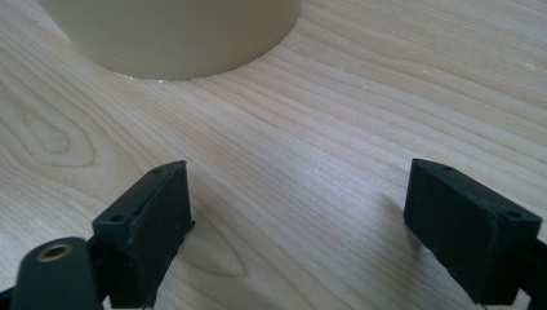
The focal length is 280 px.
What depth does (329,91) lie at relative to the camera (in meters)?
0.13

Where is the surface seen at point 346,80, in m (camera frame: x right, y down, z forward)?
(0.035, -0.035, 0.133)

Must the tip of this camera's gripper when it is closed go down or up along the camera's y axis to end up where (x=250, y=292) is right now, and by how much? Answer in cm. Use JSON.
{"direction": "down", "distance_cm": 3.8}

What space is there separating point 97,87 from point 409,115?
0.14 m

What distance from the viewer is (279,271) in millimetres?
92

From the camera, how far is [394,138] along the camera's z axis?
118 millimetres

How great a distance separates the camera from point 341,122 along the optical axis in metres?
0.12

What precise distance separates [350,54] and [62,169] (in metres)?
0.14

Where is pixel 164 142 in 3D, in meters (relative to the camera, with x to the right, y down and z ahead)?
(-0.045, -0.005, 0.116)

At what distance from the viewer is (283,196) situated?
10.5 centimetres

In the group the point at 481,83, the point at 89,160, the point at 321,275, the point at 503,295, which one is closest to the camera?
the point at 503,295

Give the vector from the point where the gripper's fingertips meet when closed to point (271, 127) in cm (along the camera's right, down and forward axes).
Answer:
(-0.9, -1.8, 0.8)

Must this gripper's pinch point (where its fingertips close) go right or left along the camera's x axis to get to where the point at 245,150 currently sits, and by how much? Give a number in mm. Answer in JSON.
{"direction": "left", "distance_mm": 20}

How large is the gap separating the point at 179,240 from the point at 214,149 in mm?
45

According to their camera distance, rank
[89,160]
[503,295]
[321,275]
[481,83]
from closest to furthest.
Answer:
[503,295] → [321,275] → [89,160] → [481,83]

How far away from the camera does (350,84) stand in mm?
132

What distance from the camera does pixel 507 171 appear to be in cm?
11.0

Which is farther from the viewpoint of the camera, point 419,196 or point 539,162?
point 539,162

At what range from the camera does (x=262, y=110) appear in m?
0.12

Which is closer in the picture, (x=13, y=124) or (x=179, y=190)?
(x=179, y=190)

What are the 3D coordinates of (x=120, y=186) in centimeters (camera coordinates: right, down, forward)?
(-5.8, 1.2, 10.7)

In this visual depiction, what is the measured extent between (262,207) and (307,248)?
0.071 ft

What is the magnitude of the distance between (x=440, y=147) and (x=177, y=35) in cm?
11.6

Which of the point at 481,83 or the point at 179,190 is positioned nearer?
the point at 179,190

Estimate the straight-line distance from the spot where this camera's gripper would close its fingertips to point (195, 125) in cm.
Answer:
4.7

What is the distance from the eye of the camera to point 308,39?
0.15 meters

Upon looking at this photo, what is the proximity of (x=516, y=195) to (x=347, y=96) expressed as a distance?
0.247 feet
